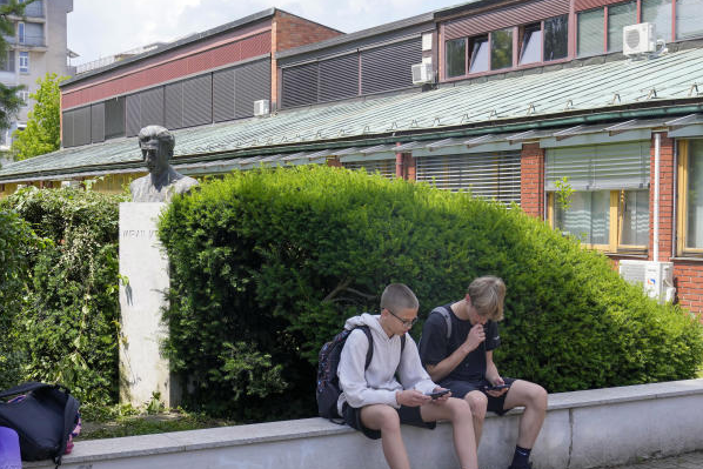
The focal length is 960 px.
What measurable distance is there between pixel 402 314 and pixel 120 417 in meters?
3.12

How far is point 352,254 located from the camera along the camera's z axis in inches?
258

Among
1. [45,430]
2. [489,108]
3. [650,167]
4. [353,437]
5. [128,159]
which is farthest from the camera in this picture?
[128,159]

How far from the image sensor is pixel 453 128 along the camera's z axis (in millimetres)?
18597

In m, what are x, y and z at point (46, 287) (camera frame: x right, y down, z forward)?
(-2.68, 0.46, 8.35)

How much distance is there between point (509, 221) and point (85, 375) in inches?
150

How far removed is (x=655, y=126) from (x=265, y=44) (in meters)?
20.8

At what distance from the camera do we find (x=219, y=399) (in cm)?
746

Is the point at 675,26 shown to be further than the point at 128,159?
No

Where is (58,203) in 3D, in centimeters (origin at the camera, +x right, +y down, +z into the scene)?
(-262, -27, 852)

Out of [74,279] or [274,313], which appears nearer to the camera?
[274,313]

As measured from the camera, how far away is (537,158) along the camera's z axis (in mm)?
17718

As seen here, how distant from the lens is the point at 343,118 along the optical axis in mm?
24799

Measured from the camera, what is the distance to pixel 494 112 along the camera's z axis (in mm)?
18414

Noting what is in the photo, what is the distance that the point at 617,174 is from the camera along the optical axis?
16.5 m

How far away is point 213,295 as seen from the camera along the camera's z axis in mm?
7040

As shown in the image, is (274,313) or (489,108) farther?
(489,108)

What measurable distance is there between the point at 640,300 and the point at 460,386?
2.32 metres

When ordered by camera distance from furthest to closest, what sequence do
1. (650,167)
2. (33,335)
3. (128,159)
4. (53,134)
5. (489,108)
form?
(53,134) > (128,159) > (489,108) > (650,167) > (33,335)

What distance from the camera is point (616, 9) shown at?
21.1 m

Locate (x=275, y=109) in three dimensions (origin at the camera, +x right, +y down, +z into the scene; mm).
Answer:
(-2559, -4189, 32472)

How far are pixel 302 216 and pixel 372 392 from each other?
175 cm

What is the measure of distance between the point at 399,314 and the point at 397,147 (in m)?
14.0
